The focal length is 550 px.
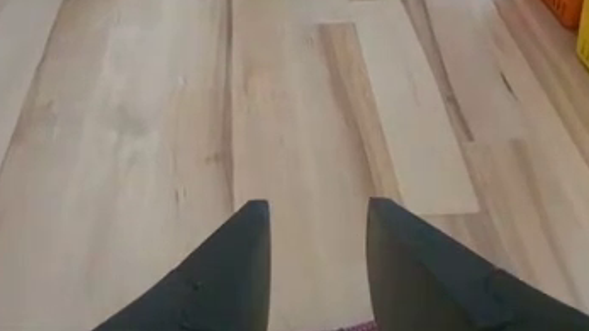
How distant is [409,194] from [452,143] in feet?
0.161

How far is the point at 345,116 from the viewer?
13.75 inches

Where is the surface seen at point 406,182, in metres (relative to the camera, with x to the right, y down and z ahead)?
(0.063, 0.009, 0.317)

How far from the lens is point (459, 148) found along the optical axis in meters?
0.334

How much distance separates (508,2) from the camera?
0.432m

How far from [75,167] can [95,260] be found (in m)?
0.067

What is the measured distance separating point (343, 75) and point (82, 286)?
0.690 ft

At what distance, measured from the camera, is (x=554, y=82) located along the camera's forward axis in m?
0.373

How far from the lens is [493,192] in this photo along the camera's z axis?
0.313 metres

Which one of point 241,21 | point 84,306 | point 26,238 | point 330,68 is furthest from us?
point 241,21

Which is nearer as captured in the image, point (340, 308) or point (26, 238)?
point (340, 308)

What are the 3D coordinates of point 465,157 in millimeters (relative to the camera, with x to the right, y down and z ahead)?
(101, -5, 330)

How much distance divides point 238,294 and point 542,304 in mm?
37

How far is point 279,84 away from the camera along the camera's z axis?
1.209 feet

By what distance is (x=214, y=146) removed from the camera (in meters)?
0.332

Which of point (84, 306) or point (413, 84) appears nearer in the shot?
point (84, 306)

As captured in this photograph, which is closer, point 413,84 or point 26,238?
point 26,238

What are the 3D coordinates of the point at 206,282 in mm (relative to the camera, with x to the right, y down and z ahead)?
(-11, 15, 70)

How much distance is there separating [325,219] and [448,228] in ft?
0.215

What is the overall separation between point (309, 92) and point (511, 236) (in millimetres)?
150

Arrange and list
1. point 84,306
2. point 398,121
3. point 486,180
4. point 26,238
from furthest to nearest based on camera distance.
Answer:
point 398,121 > point 486,180 > point 26,238 > point 84,306

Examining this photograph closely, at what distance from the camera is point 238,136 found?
337 millimetres

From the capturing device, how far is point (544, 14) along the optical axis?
422 millimetres
